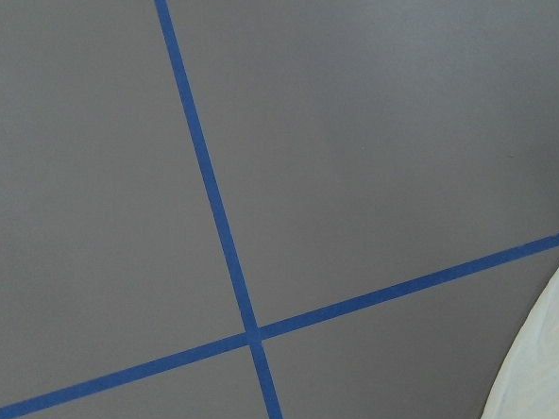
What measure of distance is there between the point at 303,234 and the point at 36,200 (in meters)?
0.22

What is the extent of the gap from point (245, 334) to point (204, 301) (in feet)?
0.13

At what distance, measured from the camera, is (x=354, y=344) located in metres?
0.34

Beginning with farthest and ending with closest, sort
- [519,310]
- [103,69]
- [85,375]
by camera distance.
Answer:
[103,69] → [519,310] → [85,375]

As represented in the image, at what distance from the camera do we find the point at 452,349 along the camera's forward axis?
0.35 meters

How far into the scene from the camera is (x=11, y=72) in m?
0.37

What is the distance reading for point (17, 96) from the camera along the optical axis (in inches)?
14.56

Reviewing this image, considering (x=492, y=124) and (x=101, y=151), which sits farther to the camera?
(x=492, y=124)

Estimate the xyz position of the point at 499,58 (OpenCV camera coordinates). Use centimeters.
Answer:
(20.2, -13.9, 40.2)

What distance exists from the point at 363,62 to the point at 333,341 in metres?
0.24

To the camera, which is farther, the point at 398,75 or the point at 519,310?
the point at 398,75

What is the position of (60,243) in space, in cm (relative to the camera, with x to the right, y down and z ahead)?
(-17.2, 2.6, 34.8)

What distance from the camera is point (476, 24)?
1.339 ft

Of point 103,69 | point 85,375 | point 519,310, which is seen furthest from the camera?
point 103,69

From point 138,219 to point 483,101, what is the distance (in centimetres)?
31.7

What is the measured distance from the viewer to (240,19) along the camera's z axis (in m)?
0.40

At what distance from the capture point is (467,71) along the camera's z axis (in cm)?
39.8

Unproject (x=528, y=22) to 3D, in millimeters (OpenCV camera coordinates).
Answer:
(235, -177, 412)

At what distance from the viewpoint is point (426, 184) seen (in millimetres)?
373

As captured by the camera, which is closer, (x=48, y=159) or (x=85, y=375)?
(x=85, y=375)

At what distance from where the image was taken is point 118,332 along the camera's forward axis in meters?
0.34

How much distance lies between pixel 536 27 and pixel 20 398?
54.1 centimetres

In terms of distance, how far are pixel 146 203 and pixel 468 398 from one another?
0.30 meters
